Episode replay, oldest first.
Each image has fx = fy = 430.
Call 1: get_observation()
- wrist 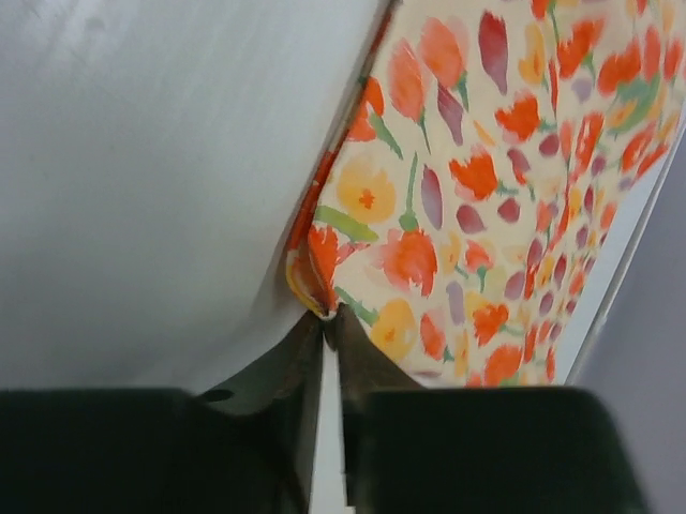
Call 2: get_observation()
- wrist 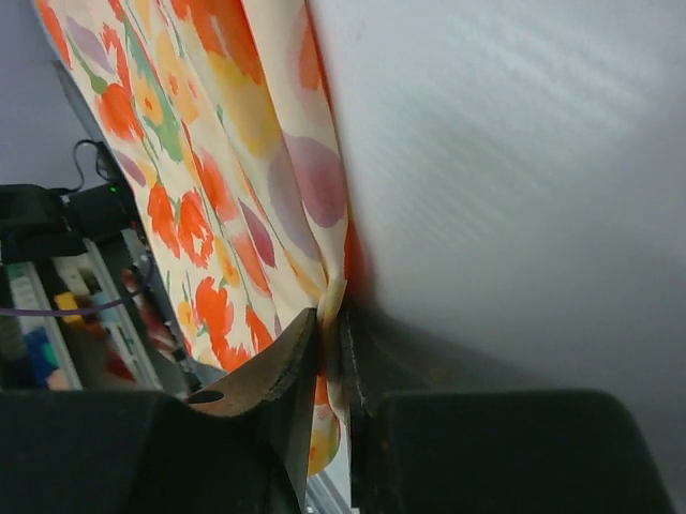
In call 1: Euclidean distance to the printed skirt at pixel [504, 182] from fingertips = 123 mm
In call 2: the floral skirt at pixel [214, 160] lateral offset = 46 mm left
